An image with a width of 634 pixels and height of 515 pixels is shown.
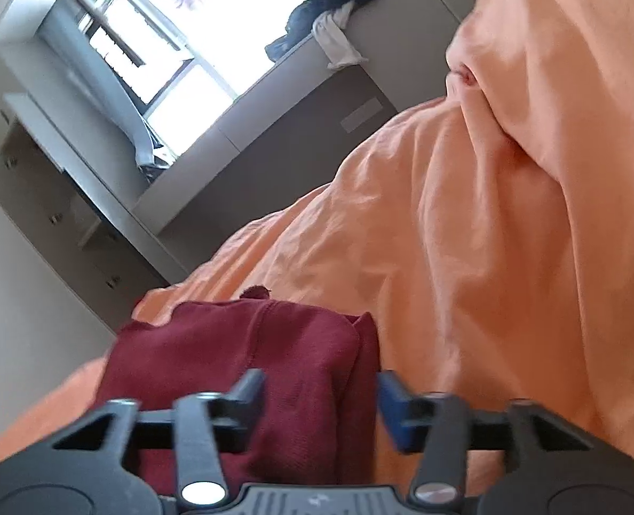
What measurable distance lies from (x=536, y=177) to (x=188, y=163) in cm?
186.0

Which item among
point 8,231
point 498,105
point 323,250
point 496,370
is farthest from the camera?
point 8,231

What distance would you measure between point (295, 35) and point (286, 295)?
165.2cm

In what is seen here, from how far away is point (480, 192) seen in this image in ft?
0.64

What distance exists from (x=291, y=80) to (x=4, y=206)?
183.8 centimetres

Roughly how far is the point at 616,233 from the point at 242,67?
8.273 feet

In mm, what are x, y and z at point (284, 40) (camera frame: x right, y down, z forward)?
(-153, -1020, 1649)

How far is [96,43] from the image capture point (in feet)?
7.12

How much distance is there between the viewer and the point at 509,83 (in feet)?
0.79

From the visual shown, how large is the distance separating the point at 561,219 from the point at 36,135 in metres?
2.25

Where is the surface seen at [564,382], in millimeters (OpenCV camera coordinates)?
(98, 48, 128)

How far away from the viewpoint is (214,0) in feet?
6.95

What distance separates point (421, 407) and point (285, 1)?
252.2cm

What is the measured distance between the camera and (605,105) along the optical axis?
0.14 metres

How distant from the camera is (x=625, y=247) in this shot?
0.11 metres

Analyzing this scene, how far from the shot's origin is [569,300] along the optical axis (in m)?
0.14

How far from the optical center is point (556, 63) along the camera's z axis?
0.612 feet

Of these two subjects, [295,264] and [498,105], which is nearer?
[498,105]

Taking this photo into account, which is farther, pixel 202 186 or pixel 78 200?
pixel 78 200

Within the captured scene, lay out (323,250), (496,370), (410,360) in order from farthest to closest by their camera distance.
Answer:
(323,250) > (410,360) > (496,370)

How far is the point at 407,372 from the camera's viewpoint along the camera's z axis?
0.570 ft

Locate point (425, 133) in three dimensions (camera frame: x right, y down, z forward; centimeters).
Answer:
(8.2, -9.6, 28.5)

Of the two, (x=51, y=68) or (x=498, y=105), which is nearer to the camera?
(x=498, y=105)
